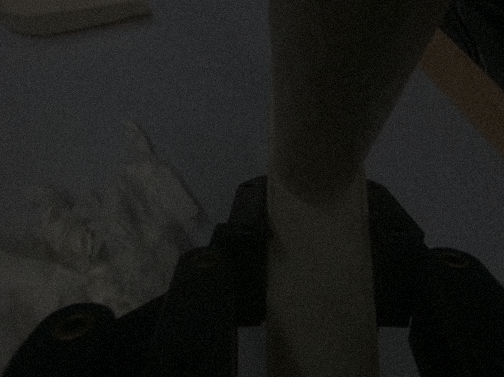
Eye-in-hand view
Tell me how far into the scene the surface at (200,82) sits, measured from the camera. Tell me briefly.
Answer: Looks like 25.0cm.
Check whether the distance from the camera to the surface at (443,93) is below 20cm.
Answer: No.
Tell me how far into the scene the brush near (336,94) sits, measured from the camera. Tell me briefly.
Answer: The depth is 5.4cm.
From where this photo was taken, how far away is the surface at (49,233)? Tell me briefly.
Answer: 17.2cm from the camera.
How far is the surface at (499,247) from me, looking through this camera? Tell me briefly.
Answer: The surface at (499,247) sits about 22.4cm away.
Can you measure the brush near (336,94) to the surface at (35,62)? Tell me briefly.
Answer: About 25.2cm apart.
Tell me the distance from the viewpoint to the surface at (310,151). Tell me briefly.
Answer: Roughly 7.0cm.
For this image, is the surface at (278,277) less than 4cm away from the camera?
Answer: No.
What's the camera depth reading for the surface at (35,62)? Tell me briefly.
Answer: It's about 23.7cm away.
